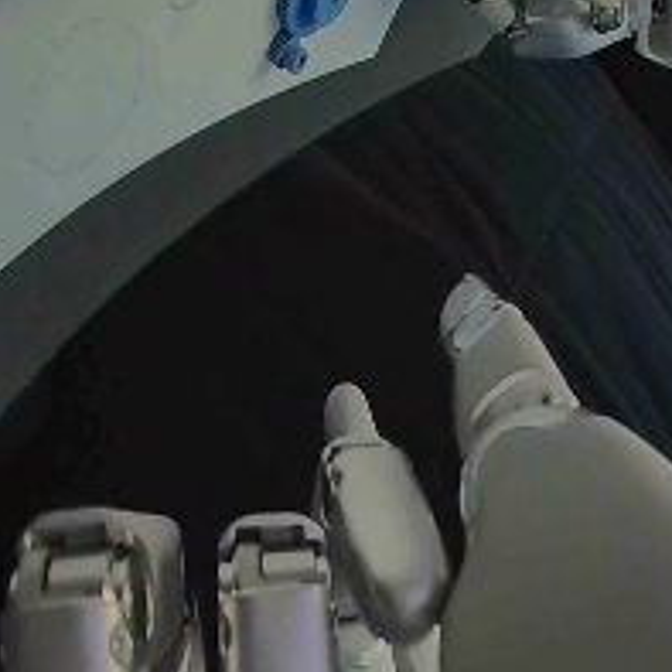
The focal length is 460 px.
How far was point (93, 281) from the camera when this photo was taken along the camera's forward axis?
0.296 metres

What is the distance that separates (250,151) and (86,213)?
16.3cm

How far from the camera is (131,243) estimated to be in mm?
315

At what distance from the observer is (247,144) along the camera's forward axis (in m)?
0.377

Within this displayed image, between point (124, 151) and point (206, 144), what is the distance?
3.40 inches

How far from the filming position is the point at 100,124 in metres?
0.222

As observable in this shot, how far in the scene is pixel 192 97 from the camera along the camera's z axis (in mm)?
270

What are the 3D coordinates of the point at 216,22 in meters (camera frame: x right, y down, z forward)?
(-0.071, -0.138, 0.242)

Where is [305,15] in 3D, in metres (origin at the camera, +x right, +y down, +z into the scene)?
(-0.027, -0.161, 0.278)

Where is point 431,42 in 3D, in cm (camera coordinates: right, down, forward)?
(10.1, -30.1, 54.9)

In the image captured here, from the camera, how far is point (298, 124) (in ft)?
1.424

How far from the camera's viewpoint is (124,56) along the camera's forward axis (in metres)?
0.206

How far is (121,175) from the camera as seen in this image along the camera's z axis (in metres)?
0.258

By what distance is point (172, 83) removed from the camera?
0.247 metres
